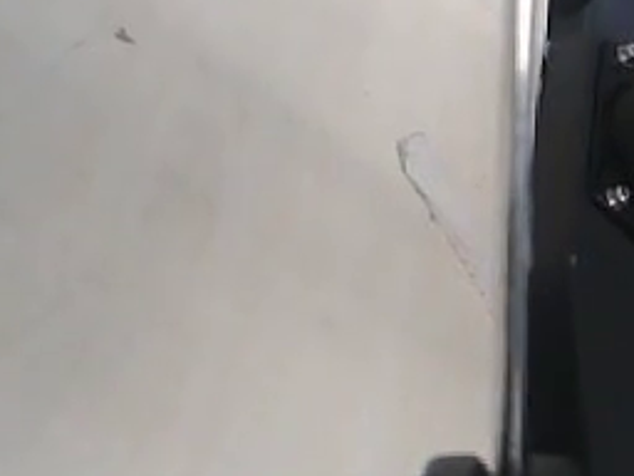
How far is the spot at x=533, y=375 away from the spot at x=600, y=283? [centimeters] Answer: Around 4.0 cm.
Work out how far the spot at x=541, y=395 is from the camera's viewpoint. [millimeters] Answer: Around 376 mm.
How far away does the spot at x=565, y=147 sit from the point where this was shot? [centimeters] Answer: Around 41.3 cm.
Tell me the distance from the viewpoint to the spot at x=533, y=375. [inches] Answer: Around 15.0 in.
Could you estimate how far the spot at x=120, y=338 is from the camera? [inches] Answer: Around 11.2 in.
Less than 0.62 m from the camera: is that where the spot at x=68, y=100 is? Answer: Yes.
